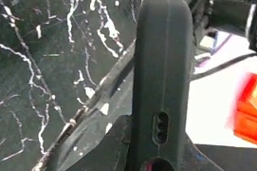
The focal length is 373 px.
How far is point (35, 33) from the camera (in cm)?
23.5
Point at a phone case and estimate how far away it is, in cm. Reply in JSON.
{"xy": [163, 66], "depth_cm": 7.8}
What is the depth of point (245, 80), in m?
0.87
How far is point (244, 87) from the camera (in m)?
0.89
